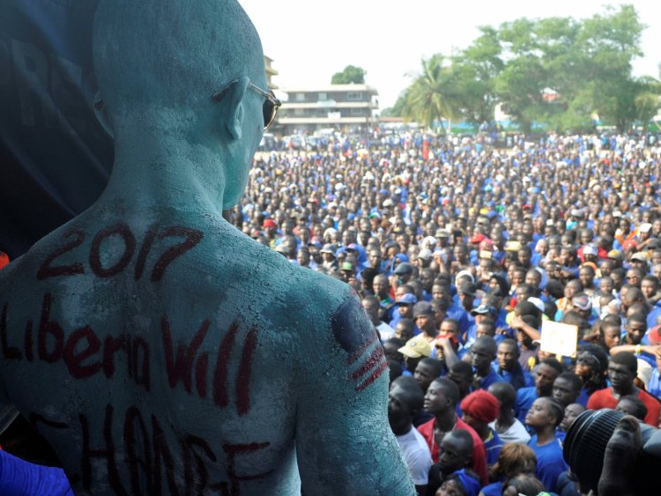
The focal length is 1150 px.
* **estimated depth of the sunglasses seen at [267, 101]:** 253.4 cm
